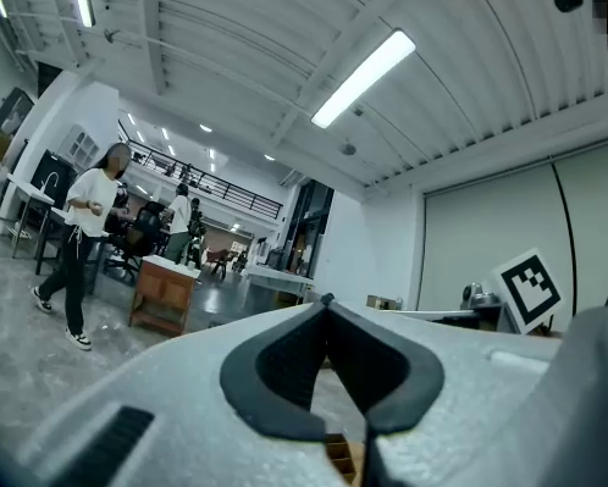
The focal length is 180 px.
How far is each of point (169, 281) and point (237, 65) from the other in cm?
234.2

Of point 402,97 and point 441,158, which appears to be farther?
point 441,158

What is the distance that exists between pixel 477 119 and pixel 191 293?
3.503 m

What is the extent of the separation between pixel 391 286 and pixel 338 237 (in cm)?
164.2

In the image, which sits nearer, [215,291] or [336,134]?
[336,134]

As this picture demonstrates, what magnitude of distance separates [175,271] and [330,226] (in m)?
3.156

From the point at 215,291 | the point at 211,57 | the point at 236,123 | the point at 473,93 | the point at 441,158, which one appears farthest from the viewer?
the point at 215,291

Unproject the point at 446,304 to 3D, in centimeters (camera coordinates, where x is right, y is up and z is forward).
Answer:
(163.6, -78.8, 181.0)

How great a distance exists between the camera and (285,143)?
8.331 feet

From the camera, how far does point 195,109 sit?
198.2 centimetres

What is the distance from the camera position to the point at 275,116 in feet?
6.667

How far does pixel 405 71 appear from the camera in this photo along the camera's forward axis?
101.1 centimetres

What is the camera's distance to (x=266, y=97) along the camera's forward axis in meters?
1.693

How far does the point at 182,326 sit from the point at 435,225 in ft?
11.059

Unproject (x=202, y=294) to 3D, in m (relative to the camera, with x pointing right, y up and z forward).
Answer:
(-1.664, -0.873, 2.898)

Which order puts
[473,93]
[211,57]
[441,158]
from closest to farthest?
1. [473,93]
2. [211,57]
3. [441,158]

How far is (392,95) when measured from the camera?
1.306 m

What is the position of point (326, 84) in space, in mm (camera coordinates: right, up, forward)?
(189, 1536, 1386)

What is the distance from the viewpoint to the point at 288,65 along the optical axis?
1.270 meters

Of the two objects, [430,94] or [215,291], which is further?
[215,291]

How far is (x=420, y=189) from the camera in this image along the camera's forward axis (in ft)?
7.513

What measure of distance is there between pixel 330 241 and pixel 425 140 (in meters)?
2.699

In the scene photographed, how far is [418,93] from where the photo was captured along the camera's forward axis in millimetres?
1172
